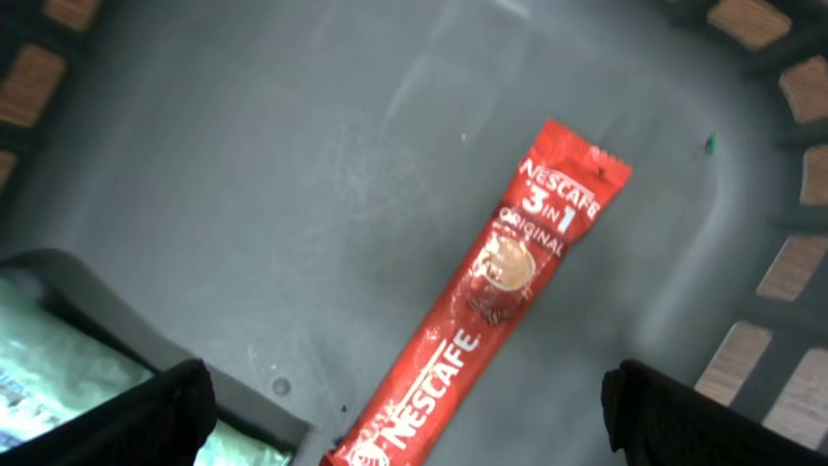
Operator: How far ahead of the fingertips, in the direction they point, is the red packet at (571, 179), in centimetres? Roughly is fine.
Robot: 7
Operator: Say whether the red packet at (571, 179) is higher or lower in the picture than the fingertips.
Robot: higher
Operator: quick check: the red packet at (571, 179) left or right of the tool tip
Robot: right
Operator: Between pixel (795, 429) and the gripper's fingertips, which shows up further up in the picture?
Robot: the gripper's fingertips
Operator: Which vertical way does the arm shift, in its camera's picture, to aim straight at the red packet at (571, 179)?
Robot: up
